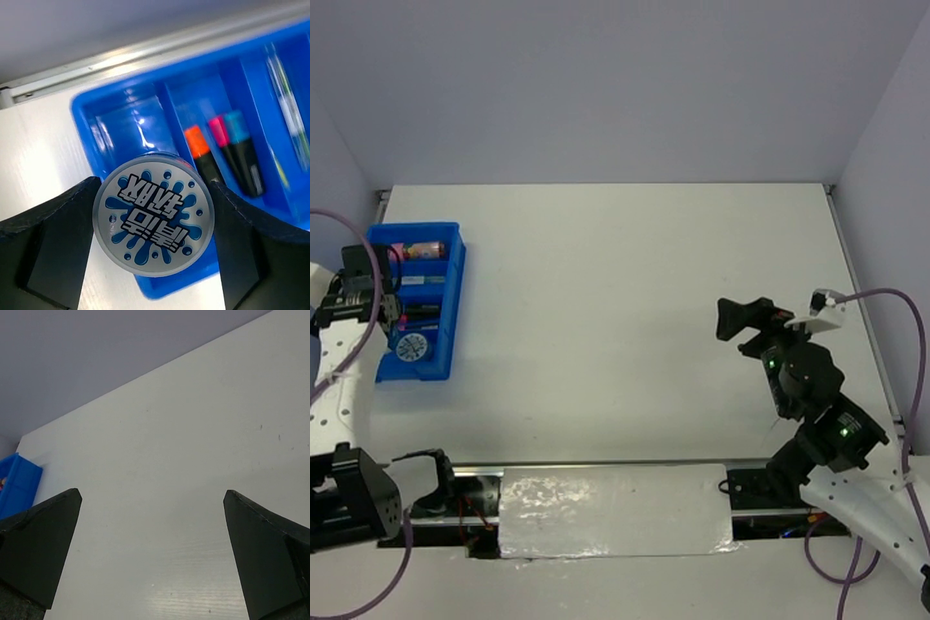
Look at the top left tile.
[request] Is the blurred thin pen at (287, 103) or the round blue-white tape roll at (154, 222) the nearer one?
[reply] The round blue-white tape roll.
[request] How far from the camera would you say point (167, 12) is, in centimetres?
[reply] It's 29 cm away.
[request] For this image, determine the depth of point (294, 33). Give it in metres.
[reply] Around 0.24 m.
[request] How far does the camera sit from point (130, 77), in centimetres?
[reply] 22 cm, roughly.
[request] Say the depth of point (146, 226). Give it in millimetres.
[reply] Estimated at 128 mm.
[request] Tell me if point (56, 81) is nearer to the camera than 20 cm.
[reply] Nope.
